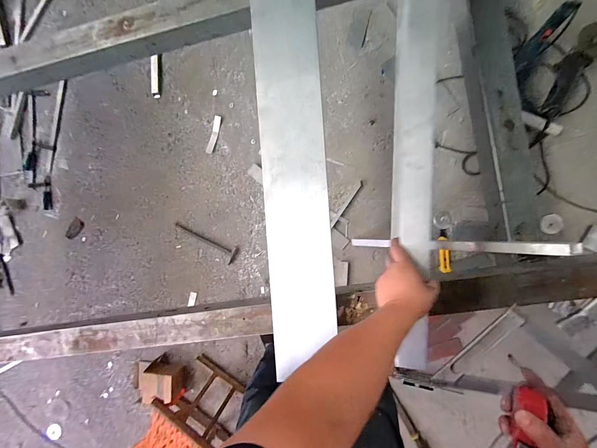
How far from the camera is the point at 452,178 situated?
102.3 cm

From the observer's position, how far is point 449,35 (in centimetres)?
96.6

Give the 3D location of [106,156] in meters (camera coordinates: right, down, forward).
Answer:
(-0.927, -0.325, 1.293)

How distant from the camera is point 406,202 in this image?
49.7 cm

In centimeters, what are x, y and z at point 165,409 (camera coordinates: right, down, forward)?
(-44.7, 62.2, 89.7)

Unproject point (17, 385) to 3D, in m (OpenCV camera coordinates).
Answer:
(-1.389, 0.797, 1.325)

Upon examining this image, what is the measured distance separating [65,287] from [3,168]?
70.9 cm

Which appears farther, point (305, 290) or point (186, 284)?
point (186, 284)

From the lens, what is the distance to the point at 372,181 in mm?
1058

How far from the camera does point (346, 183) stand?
3.545 feet

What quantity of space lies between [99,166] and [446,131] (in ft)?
5.09

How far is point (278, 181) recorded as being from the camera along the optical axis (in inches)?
24.48

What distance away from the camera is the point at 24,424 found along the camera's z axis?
1350 millimetres

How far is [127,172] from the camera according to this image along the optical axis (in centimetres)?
126.7

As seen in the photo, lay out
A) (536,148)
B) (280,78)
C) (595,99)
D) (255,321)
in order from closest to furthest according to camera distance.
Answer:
(280,78) < (255,321) < (536,148) < (595,99)

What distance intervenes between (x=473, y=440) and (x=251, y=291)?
3.494 ft

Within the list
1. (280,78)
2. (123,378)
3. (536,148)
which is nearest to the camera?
(280,78)

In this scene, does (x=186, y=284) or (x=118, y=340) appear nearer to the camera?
(x=118, y=340)

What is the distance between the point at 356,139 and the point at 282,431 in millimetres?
1017

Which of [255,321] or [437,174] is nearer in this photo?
[255,321]

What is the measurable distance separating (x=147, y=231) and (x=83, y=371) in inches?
29.68

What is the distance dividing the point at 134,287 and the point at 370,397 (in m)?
1.26

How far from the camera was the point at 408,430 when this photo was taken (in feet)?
3.50
